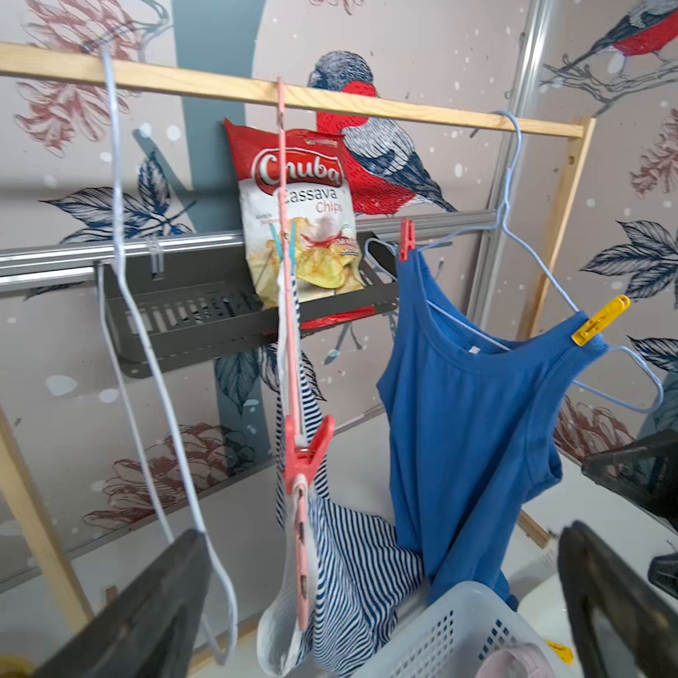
Along the direction of approach, how far does the yellow clothespin at column 587, row 329 lie ahead of the tips? A rough figure will do. -> 26 cm.
For alignment with the yellow clothespin at column 587, row 329, would you move the gripper left or right? -> Right.
